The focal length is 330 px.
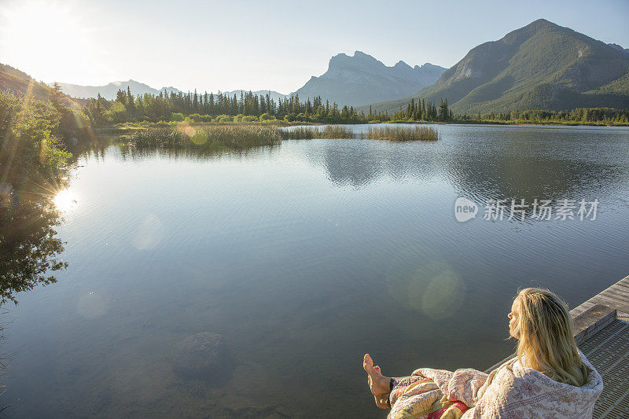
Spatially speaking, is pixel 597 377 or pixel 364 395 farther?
pixel 364 395

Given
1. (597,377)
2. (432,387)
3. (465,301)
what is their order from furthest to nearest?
(465,301), (432,387), (597,377)

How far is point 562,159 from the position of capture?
2491 centimetres

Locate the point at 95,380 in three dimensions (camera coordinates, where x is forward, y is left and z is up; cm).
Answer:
(449, 293, -229)

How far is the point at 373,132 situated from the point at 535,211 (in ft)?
124

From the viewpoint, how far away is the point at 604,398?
3443mm

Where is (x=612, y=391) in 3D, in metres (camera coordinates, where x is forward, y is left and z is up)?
(3.54, -3.15, -1.92)

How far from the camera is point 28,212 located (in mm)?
12508

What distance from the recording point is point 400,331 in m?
5.46

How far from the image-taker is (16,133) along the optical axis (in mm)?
14555

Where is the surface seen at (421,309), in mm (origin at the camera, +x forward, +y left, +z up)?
(6086, -1950, -1814)

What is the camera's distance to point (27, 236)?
10008 millimetres

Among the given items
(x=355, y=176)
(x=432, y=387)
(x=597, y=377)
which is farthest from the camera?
(x=355, y=176)

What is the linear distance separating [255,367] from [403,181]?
46.6 feet

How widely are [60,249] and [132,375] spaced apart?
6.33m

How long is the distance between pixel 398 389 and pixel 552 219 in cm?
1112

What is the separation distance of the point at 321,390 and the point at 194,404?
5.18 feet

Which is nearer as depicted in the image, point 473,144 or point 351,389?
point 351,389

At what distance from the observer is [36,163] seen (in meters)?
16.2

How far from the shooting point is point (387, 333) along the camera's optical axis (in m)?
5.40

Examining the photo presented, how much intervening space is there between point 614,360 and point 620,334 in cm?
78

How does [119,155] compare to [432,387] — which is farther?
[119,155]

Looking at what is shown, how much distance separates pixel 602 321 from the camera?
4.56 meters
